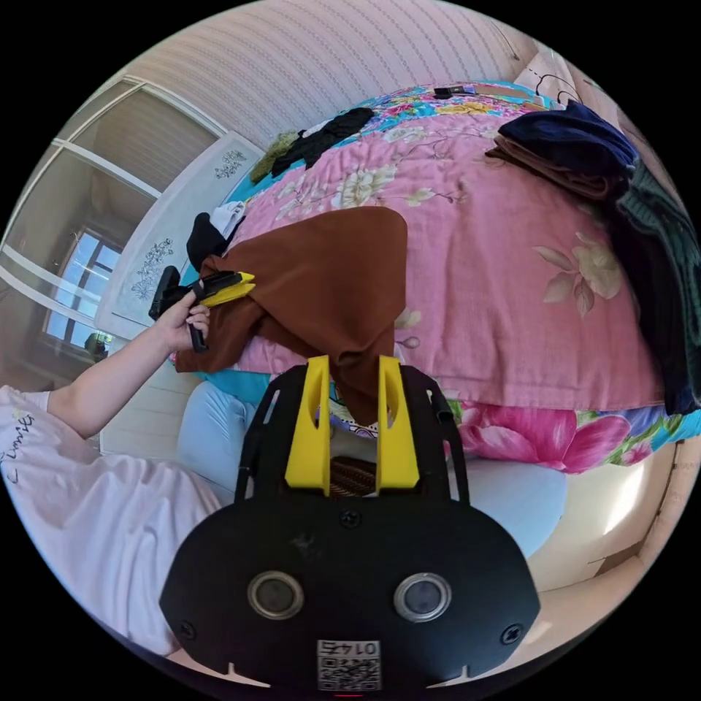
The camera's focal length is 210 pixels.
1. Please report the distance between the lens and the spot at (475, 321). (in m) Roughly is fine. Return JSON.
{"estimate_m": 0.16}
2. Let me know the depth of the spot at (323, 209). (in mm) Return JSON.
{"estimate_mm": 344}
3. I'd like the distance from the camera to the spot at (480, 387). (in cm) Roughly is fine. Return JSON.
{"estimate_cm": 16}
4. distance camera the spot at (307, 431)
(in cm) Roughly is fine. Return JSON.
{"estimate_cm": 7}
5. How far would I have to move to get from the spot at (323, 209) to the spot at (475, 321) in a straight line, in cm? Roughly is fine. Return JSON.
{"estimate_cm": 36}
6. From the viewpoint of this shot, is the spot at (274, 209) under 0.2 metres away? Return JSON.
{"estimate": false}
